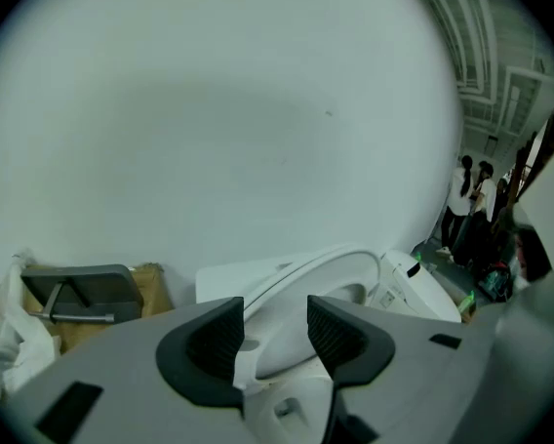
### How far does point column 211, row 222 lie from the point of view of this shot?
around 0.316 metres

### In this picture, how far from the camera is point column 247, row 155?
around 0.290 metres

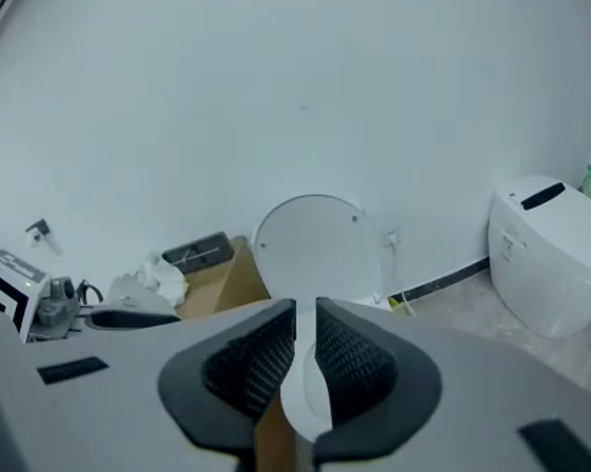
### How far does point column 412, row 132 lie from the point of view of this shot?
around 0.681 metres

### In this picture, how far from the camera is point column 437, row 186?
around 0.785 metres

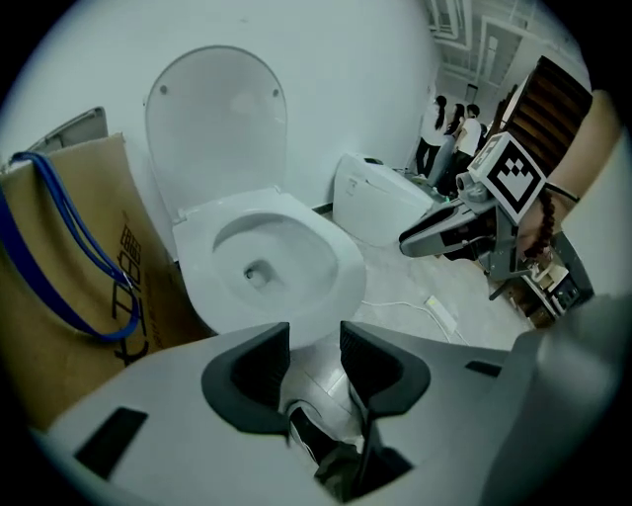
### How far does point column 308, row 388 lie from the point of view of this shot?
around 0.437 metres

### In this picture, how far from the camera is point column 277, row 188?
around 0.476 metres

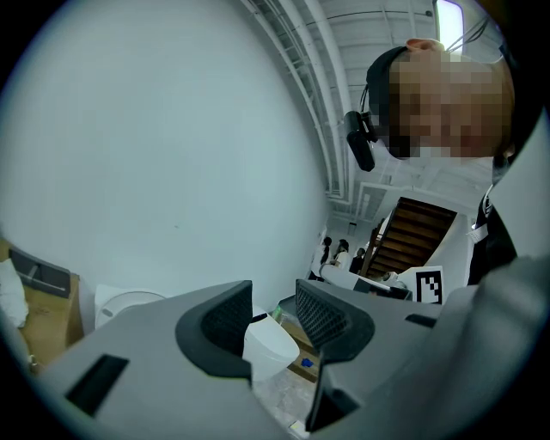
### How far does point column 346, row 227 lie from the point of view of this shot?
around 3.487 metres

### In this picture, how far from the camera is point column 274, row 315?
around 1.563 metres

